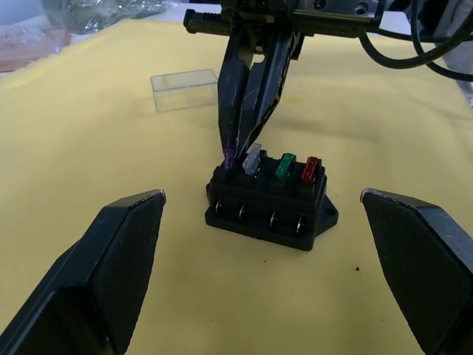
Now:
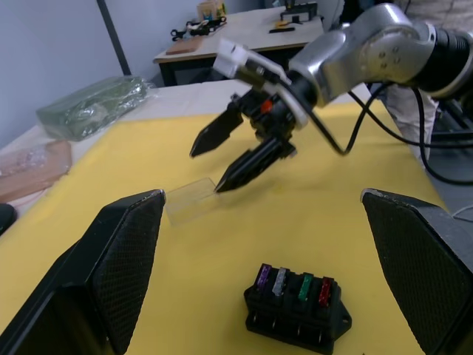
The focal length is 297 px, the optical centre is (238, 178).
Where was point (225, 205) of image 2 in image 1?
hidden
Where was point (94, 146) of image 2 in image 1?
[95, 36]
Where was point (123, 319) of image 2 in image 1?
on the gripper
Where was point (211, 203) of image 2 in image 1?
[206, 97]
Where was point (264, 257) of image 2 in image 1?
hidden
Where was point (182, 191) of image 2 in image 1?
[178, 81]
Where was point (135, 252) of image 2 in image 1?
on the gripper
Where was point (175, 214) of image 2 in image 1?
[164, 102]
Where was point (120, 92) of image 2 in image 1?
out of view
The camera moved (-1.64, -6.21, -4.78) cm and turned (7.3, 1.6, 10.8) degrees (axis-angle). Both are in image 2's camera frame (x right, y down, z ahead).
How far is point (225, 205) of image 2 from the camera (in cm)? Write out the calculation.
Match in image 1: hidden, so can't triangulate
Depth ≈ 33.1 cm
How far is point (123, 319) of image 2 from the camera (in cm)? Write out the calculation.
Match in image 1: it moves with the camera, so can't triangulate
Depth ≈ 6.9 cm
